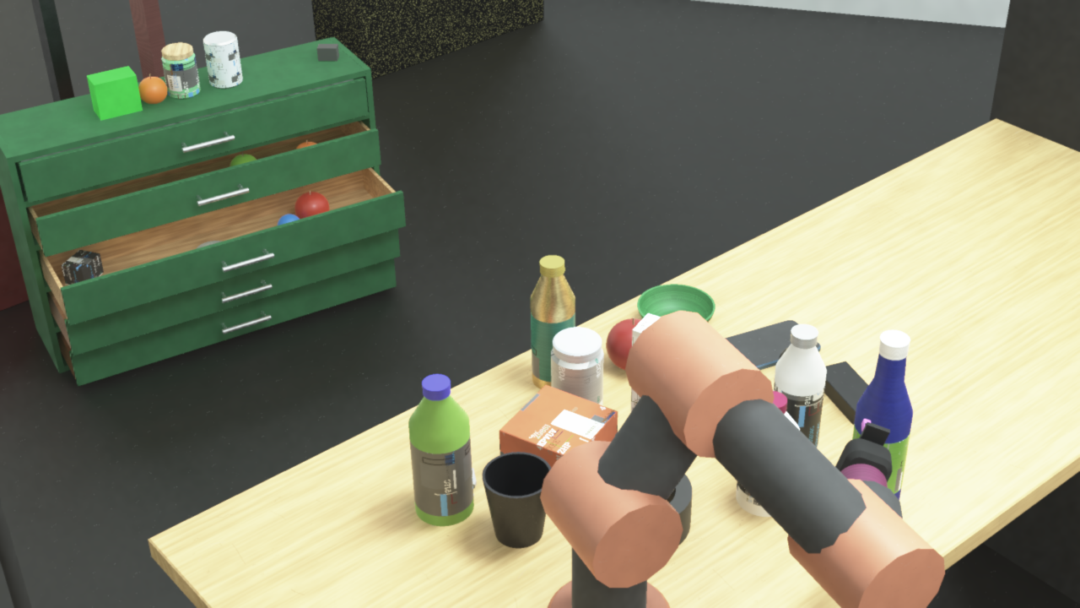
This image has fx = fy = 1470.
(1) Looking at this photo, what's the depth of the bottle at <802, 380> (feet)? Leave out the unit.
Solution: 5.4
(2) In terms of depth, which comes first from the camera: the spot at pixel <980, 160> or the spot at pixel <1045, 386>?
Solution: spot at pixel <1045, 386>
(3) i need the depth for the jar at <578, 364>
Use feet. Leave out the unit.
Solution: 5.7
(4) How far into the scene is the spot at pixel <571, 300>, counting from the camera (feet)? Leave out the unit.
Solution: 5.9
(5) From the camera's point of view, is the spot at pixel <880, 388> more than 10 feet away? Reply YES or NO.
Solution: NO
(6) I need to know which is nearer the camera, the spot at pixel <591, 573> or the spot at pixel <527, 302>.
Solution: spot at pixel <591, 573>
(7) What's the depth to the spot at pixel <870, 367> (feet)? Leave out the unit.
Solution: 6.2
(8) Could you tell me how far apart the jar at <578, 364> and the bottle at <802, 380> really are (feet)? Leave out the unit.
Solution: 0.9
